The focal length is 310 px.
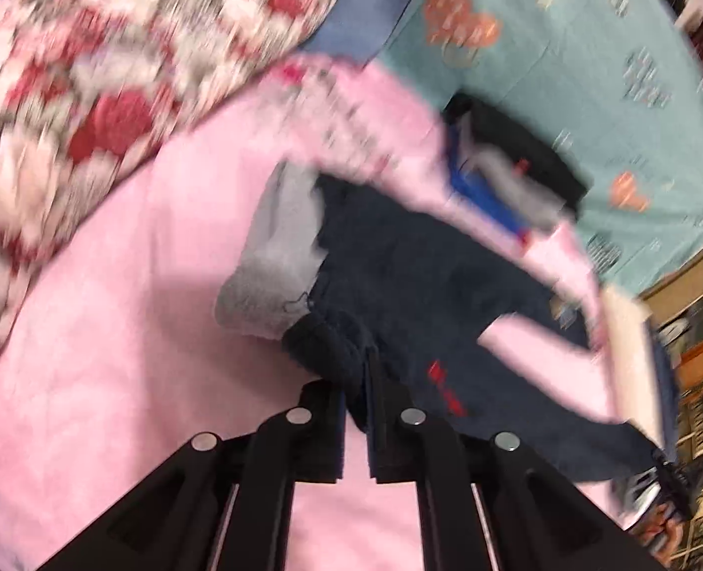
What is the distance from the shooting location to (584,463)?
0.834ft

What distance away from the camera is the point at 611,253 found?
68.8cm

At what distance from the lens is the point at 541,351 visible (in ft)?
1.309

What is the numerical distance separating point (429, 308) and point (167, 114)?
31.0cm

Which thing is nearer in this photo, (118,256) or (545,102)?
(118,256)

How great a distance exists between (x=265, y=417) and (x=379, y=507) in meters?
0.109

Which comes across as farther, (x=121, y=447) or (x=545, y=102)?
(x=545, y=102)

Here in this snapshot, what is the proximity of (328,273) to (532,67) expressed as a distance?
567mm

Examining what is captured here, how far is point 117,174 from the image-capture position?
171mm

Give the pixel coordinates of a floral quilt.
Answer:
(79, 88)

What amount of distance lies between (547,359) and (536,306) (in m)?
0.092

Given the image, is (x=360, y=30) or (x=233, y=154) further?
(x=360, y=30)

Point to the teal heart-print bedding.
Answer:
(576, 63)

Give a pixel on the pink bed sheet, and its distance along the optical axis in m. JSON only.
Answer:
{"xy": [129, 361], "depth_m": 0.152}

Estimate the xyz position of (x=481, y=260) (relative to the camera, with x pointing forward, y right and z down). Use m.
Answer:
(0.390, 0.177, -0.033)

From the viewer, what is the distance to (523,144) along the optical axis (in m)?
0.373

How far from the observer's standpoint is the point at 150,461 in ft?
0.416

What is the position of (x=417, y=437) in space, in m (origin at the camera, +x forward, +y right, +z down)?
(0.071, 0.017, 0.040)

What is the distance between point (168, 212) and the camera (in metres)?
0.208

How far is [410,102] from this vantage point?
1.511 ft
